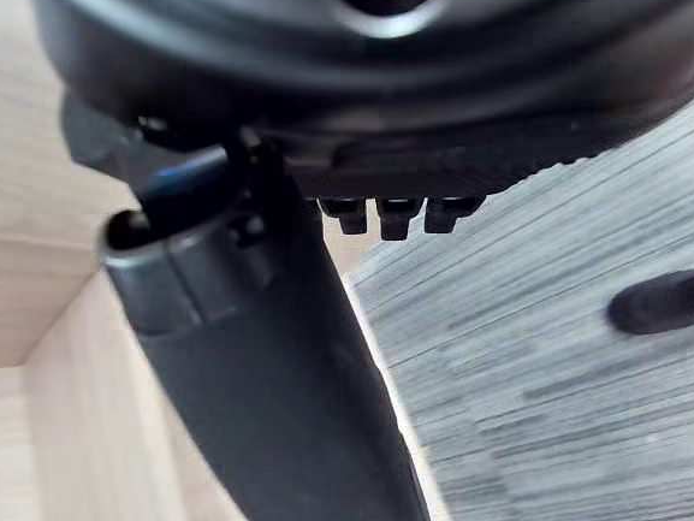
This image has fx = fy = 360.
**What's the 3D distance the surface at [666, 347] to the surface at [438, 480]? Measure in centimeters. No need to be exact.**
42 cm

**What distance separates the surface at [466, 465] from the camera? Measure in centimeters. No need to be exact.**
62 cm

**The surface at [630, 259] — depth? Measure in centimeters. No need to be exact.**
50 cm

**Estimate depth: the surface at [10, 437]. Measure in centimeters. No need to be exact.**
52 cm

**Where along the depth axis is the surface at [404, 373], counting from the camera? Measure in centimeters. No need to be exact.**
70 cm

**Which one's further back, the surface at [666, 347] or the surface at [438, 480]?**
the surface at [438, 480]

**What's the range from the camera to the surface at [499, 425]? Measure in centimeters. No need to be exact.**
59 cm

